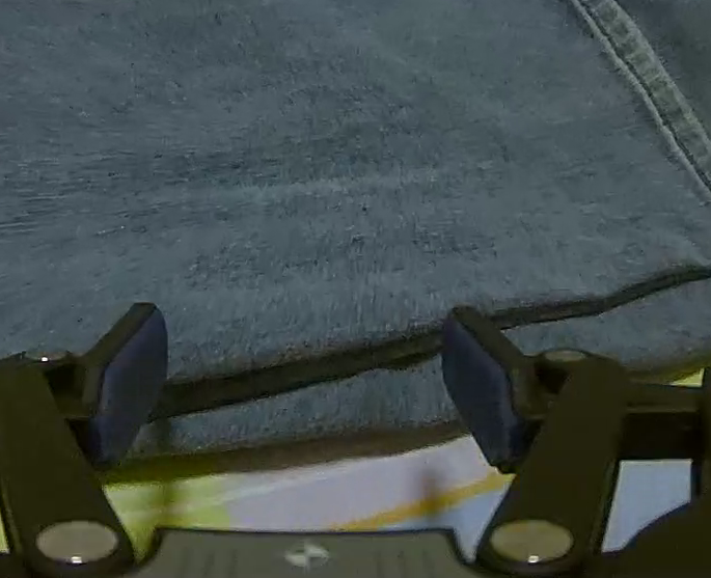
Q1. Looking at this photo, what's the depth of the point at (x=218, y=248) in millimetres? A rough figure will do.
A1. 217 millimetres

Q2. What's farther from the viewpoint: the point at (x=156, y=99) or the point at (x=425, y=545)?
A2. the point at (x=156, y=99)

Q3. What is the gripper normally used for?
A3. It is used for grasping and holding objects.

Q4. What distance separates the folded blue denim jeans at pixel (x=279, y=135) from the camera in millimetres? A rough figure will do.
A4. 248 millimetres

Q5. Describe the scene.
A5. A blue-grey piece of denim with a visible seam fills most of the view, lying in layers on a colourful patterned surface. The two dark jaws of a gripper are open at the bottom, near the edge of the fabric.

